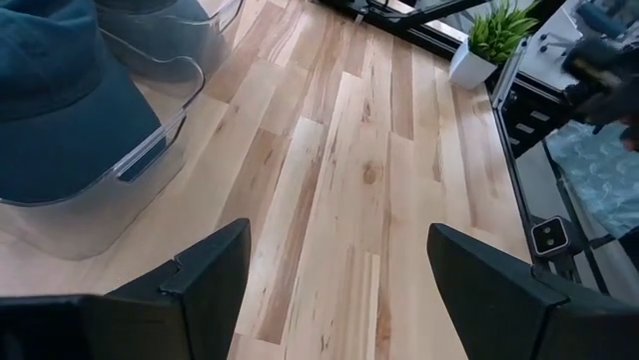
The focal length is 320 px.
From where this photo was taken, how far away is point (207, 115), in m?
Approximately 0.390m
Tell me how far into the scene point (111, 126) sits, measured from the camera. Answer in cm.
Approximately 25.5cm
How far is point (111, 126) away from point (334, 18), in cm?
Approximately 51.7cm
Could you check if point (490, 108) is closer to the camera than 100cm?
Yes
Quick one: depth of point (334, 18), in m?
Approximately 0.642m
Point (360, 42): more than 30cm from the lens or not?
Yes
